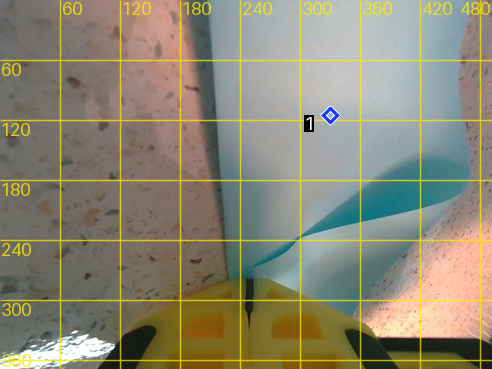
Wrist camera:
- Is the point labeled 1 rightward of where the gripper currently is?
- Yes.
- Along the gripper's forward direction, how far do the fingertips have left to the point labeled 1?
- 2 centimetres.
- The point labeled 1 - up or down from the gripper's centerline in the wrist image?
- Up.
